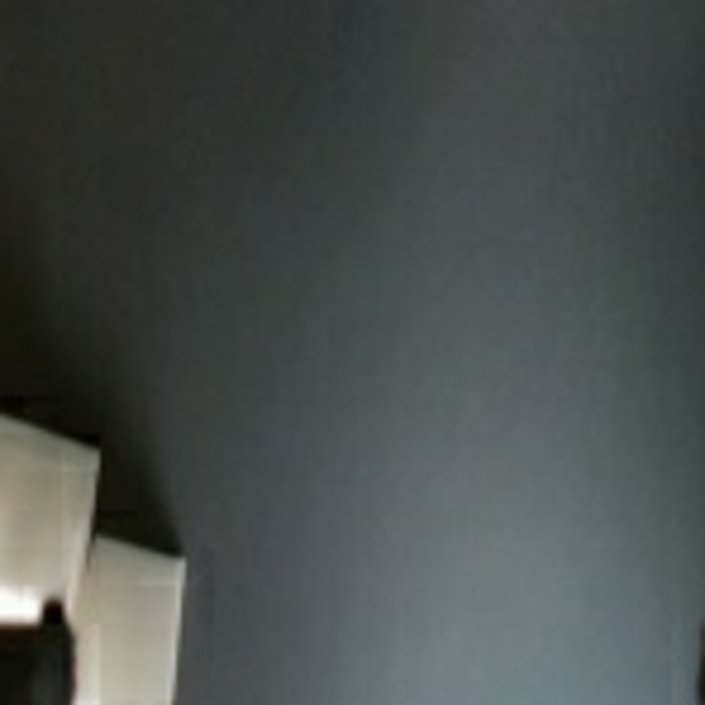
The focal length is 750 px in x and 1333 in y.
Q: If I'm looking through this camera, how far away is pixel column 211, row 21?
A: 5.6 in
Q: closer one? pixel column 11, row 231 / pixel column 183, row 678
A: pixel column 11, row 231
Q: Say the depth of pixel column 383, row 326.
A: 6.5 in
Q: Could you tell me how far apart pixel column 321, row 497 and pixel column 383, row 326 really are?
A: 1.1 in
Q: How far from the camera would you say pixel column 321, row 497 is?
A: 6.9 in
